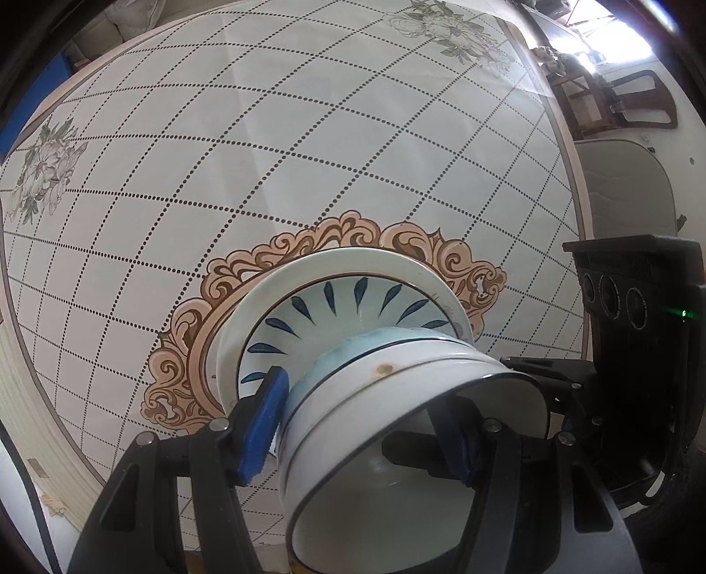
Prompt: From where this photo was taken, how far away is the surface at (283, 122)? Roughly is fine. Spell it out.
Response: eighteen centimetres

Prompt: Can you measure the surface at (189, 184) to the surface at (283, 122)? Roughly is fine. Spell it out.
Response: nine centimetres

Prompt: Report the depth value at the surface at (556, 394). Roughly is fine. Spell it out.
Response: twelve centimetres

Prompt: Which of the surface at (505, 131) or the surface at (458, 387) is the shorter distance from the camera?
Response: the surface at (458, 387)

